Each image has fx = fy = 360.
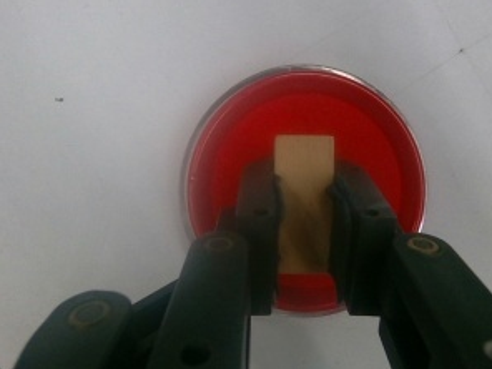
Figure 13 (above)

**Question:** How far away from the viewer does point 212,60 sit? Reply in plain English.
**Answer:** From the viewpoint of this photo, point 212,60 is 12.5 centimeters away.

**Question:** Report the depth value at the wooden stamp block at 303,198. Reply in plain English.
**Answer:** The scene depth at the wooden stamp block at 303,198 is 9.2 centimeters.

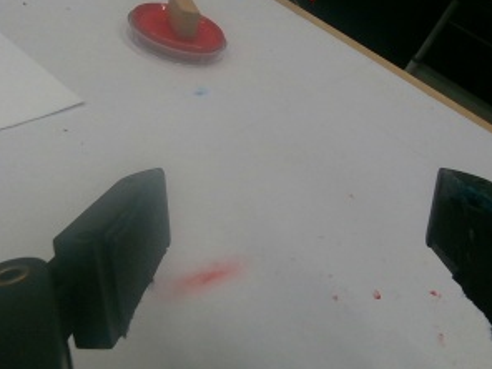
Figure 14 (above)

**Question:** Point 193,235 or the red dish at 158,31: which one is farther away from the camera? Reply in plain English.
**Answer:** Out of point 193,235 and the red dish at 158,31, the one further from the camera is the red dish at 158,31.

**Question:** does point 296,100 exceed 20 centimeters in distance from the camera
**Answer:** Yes.

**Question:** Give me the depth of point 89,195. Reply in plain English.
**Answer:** Seen from the camera, point 89,195 lies at a depth of 17.5 centimeters.

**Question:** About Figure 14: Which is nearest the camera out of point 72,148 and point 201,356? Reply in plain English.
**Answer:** Of point 72,148 and point 201,356, the one in front from the camera's view is point 201,356.

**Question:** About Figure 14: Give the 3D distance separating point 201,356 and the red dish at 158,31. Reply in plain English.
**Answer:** Measured in 3D, the distance from point 201,356 to the red dish at 158,31 is 23.9 centimeters.

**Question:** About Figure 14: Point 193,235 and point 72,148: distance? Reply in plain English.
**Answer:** The direct distance between point 193,235 and point 72,148 works out to 7.9 centimeters.

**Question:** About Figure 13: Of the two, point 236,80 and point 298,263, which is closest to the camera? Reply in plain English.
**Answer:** Looking at point 236,80 and point 298,263, the camera sits closer to point 298,263.

